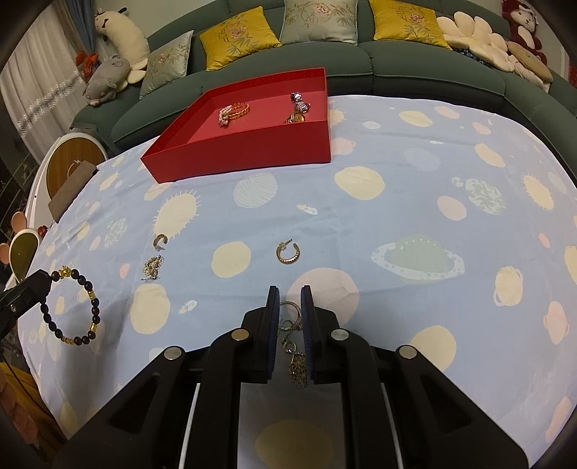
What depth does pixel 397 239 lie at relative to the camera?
154 millimetres

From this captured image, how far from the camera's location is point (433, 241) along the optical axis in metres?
0.145

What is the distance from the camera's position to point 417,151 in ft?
0.676

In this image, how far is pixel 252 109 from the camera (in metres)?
0.353

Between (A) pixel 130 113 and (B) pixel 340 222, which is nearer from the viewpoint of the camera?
(B) pixel 340 222

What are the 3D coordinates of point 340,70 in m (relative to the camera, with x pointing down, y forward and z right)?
(-0.603, 0.643, 0.191)

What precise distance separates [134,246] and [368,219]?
0.248 metres

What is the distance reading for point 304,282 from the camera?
0.151 m

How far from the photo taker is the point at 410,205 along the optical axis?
16.8cm

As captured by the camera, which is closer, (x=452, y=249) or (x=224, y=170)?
(x=452, y=249)

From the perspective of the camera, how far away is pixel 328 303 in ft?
0.456

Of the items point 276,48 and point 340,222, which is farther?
point 276,48

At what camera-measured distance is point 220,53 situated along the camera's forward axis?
2.798 feet

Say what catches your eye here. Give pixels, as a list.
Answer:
- gold pendant chain (298, 357)
- small ring (159, 241)
- round wooden stool (72, 162)
- hoop earring (287, 253)

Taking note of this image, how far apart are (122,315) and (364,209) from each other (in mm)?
248

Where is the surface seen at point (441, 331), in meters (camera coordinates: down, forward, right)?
(0.063, 0.108, 0.099)

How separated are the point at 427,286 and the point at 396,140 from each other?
0.584ft

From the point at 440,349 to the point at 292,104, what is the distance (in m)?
0.382
